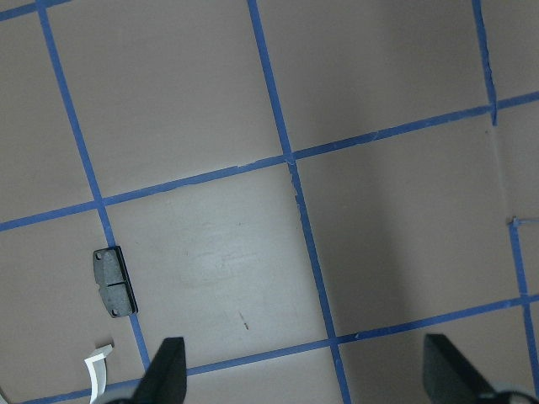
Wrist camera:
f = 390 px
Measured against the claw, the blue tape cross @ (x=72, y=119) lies left.
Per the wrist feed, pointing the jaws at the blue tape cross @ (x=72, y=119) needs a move up.
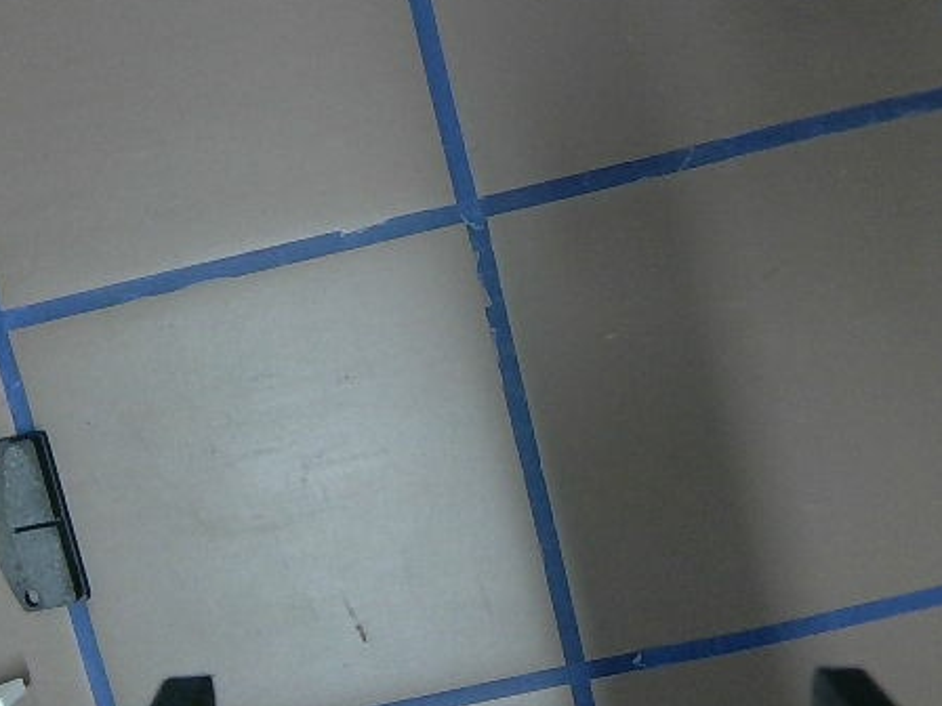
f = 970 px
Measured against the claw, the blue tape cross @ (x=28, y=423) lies left.
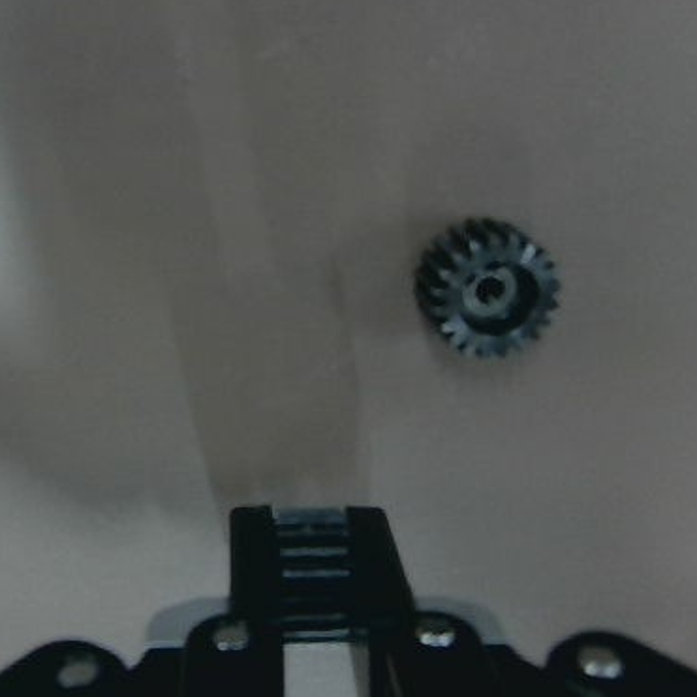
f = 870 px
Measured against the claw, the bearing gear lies right.
